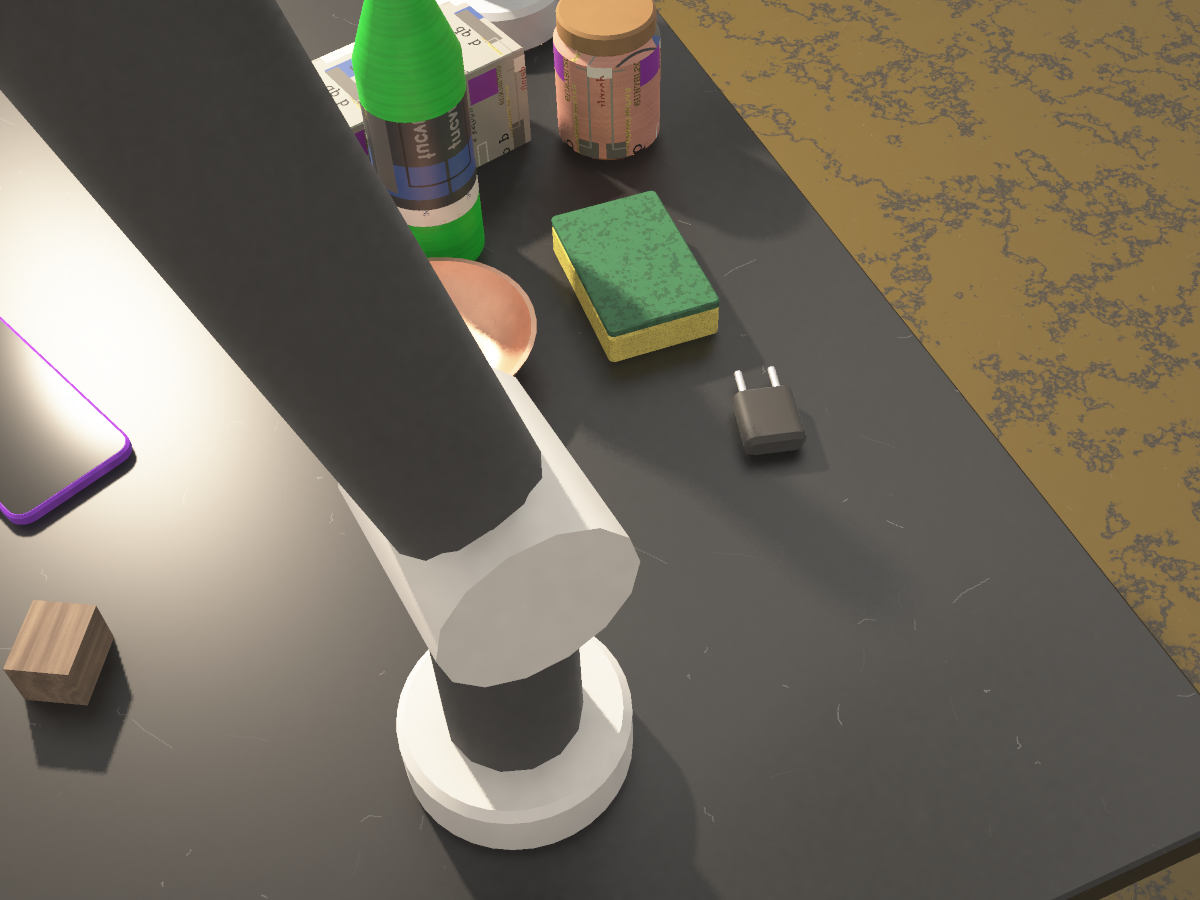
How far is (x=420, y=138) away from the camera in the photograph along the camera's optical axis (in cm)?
76.6

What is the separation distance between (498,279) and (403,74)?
0.129 m

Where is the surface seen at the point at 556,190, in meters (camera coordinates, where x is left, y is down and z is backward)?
(0.028, -0.166, -0.893)

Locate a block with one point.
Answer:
(59, 652)

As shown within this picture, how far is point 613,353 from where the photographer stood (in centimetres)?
79.0

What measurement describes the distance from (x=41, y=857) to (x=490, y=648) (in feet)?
0.891

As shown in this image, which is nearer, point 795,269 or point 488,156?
point 795,269

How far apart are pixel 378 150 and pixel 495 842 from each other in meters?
0.389

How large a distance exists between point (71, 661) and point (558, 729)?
0.237 meters

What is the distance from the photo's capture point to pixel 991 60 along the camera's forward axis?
200.6 centimetres

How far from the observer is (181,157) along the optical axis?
1.003ft

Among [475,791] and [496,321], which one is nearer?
[475,791]

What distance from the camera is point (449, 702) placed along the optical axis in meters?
0.575

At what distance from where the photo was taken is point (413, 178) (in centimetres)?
78.7

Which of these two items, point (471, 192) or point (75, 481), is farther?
point (471, 192)

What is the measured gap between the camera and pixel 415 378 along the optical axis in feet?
1.294

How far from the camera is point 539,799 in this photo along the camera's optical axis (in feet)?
1.946

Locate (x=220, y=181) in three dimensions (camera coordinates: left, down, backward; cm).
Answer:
(8.6, -6.1, -31.4)

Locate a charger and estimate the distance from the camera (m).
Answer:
(768, 417), 0.749 m
